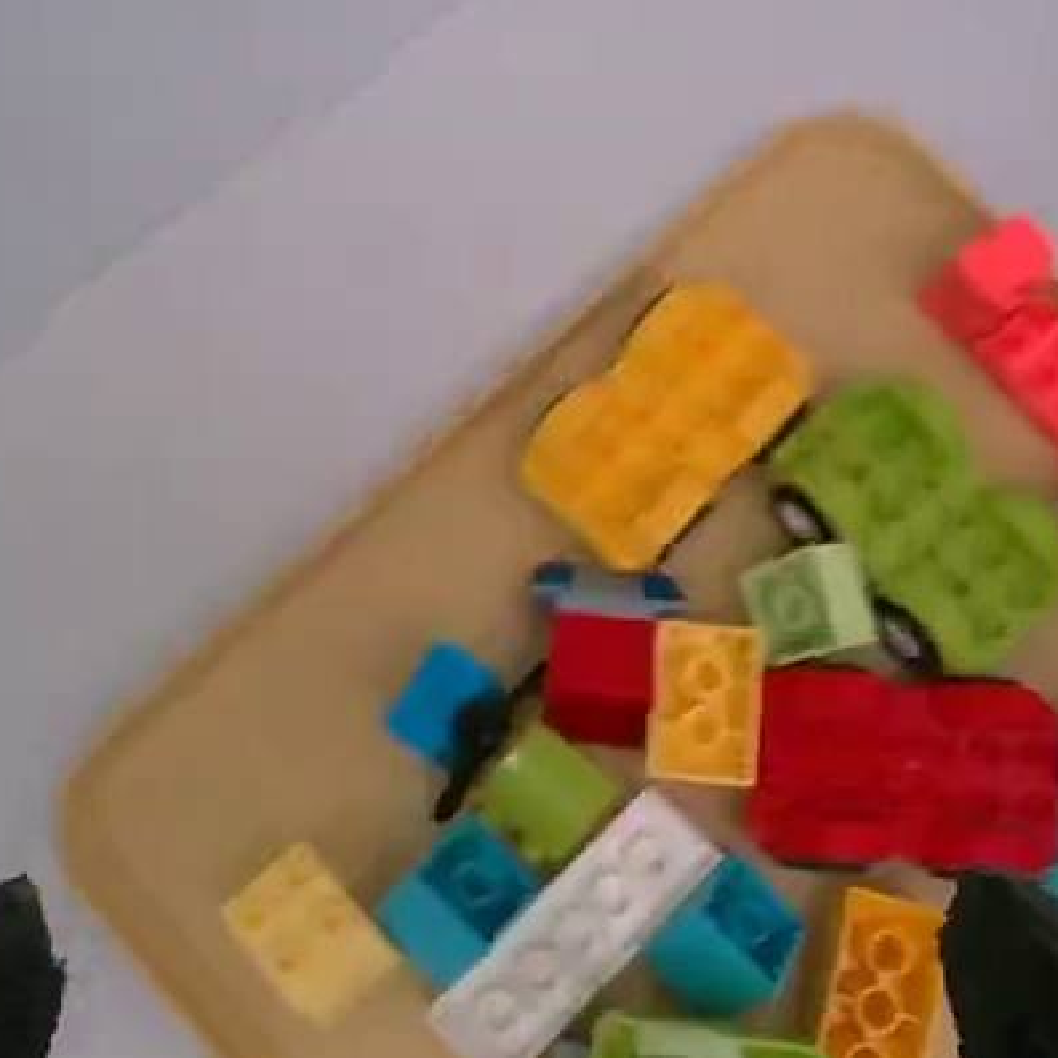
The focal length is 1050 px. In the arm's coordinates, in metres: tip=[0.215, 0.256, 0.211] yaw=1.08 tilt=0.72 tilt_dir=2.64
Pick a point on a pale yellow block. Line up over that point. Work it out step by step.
Pale yellow block: at (305, 936)
Where the gripper would land: (499, 862)
Offset right in the picture ≈ -0.059 m
Offset up in the picture ≈ -0.021 m
Picture right, in the arm's axes = (cos(yaw), sin(yaw)) = (cos(1.08), sin(1.08)) = (0.471, 0.882)
Picture up, in the arm's axes = (-sin(yaw), cos(yaw)) = (-0.882, 0.471)
Move = offset right * picture right + offset up * picture up = -0.059 * (0.471, 0.882) + (-0.021) * (-0.882, 0.471) = (-0.009, -0.062) m
Goal = tip + move = (0.215, 0.256) + (-0.009, -0.062) = (0.206, 0.194) m
Distance to move = sqrt((-0.009)^2 + (-0.062)^2) = 0.063 m
Lined up already (within 0.02 m)? 0.063 >= 0.02, so no
